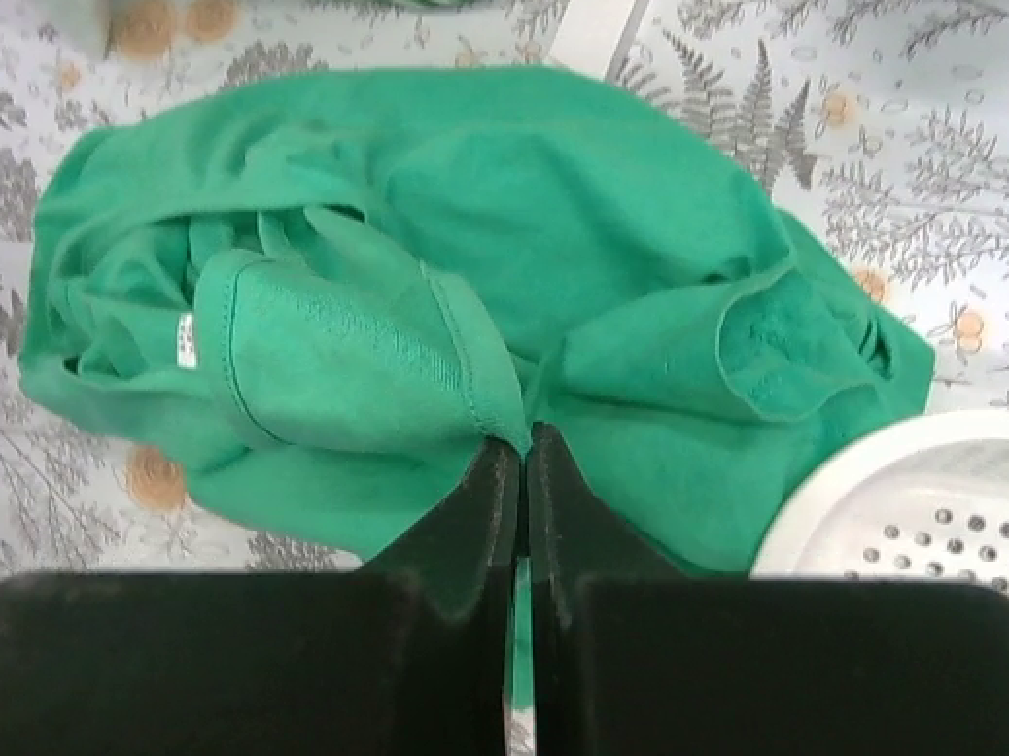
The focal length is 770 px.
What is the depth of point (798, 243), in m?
0.295
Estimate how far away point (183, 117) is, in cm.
36.9
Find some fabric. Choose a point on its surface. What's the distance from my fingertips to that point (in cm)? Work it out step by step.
Where the fingertips would meet: pixel (526, 443), depth ≈ 14.9 cm
Fabric: pixel (599, 278), depth ≈ 30.9 cm
Forward = object depth - fingertip depth = 30.9 - 14.9 = 16.0 cm
Right of the fingertips ≈ 2.8 cm
Down from the fingertips ≈ -4.6 cm
Straight-line distance = sqrt(forward^2 + right^2 + down^2) = sqrt(16.0^2 + 2.8^2 + (-4.6)^2) = 16.9 cm
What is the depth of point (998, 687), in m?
0.031
